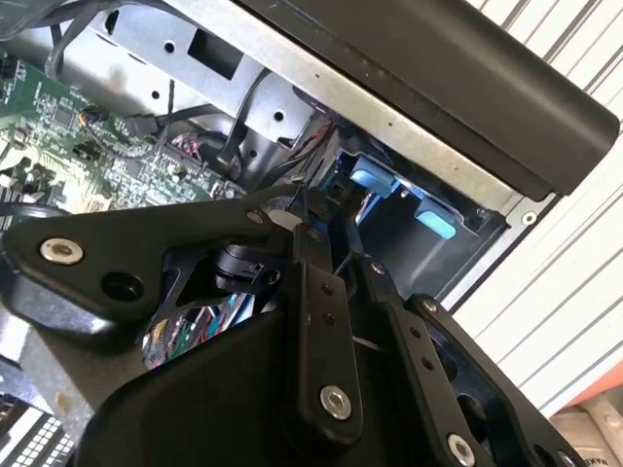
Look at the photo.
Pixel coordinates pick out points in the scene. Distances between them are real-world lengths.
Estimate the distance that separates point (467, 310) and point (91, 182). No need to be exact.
339mm
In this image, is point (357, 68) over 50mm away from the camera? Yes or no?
yes
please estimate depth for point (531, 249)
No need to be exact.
327mm
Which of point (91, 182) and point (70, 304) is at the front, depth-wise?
point (70, 304)
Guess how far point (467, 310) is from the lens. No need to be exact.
355mm
